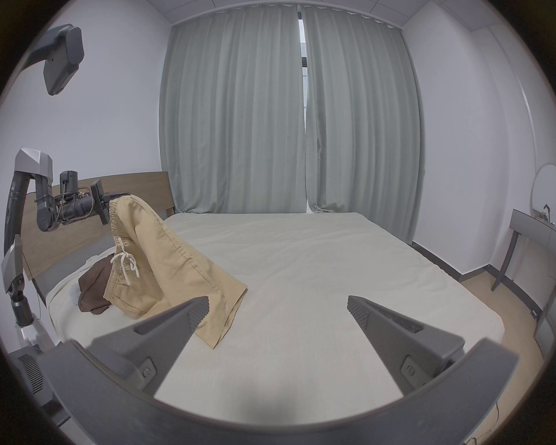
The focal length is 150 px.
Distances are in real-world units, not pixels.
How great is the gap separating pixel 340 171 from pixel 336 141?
277mm

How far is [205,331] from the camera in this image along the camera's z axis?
0.311m

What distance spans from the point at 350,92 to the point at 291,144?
0.784 m

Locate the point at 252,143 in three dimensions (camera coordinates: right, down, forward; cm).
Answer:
(-23.1, -72.4, 125.8)

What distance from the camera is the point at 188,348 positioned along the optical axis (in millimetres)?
264

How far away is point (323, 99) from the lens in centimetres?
108.1

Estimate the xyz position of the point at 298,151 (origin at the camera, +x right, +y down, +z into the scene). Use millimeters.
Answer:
(186, -643, 1277)

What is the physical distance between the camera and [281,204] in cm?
147.5

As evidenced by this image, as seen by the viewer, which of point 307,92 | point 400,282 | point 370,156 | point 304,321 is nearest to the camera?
point 304,321

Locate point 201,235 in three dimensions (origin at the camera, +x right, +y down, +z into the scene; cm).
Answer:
(-49.6, 8.3, 91.9)

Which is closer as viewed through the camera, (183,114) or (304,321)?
(304,321)

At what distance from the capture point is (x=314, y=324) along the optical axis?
1.127 ft

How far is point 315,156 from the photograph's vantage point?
50.41 inches

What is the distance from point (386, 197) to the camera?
52.22 inches

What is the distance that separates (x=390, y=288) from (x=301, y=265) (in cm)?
35.3

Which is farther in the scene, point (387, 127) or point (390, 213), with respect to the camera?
point (390, 213)

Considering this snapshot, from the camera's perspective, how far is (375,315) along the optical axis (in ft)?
0.216

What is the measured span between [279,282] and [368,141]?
1.484 meters

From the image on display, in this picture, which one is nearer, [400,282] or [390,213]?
[400,282]

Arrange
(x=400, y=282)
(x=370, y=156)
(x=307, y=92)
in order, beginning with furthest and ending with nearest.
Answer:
(x=370, y=156)
(x=307, y=92)
(x=400, y=282)

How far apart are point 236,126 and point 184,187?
0.817m

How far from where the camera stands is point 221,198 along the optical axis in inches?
58.00

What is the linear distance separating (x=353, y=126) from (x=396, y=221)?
1086 millimetres
